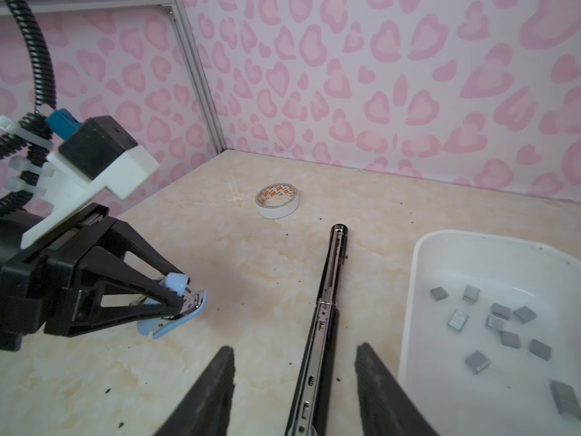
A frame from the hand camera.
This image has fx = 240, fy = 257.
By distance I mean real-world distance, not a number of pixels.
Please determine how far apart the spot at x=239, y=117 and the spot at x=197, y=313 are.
~67.3 cm

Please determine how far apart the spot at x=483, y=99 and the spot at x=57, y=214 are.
~58.2 cm

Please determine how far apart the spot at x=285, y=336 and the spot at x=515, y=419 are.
~22.5 cm

